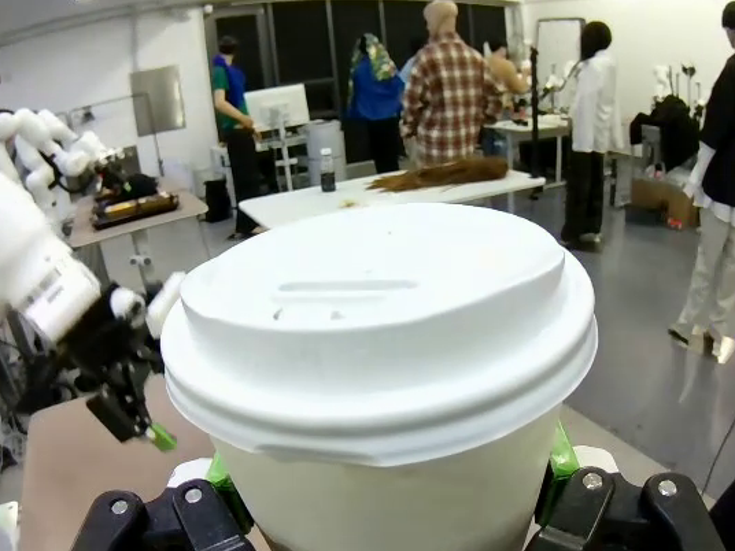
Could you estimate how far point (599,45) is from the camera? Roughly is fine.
3.0 meters.
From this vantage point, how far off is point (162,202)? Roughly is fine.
2.0 meters.
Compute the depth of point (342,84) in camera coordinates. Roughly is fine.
6.6 meters.
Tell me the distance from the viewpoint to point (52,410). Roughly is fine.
0.8 meters.
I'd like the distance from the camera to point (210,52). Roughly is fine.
5.8 meters.
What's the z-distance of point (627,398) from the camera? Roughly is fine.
2.0 meters.
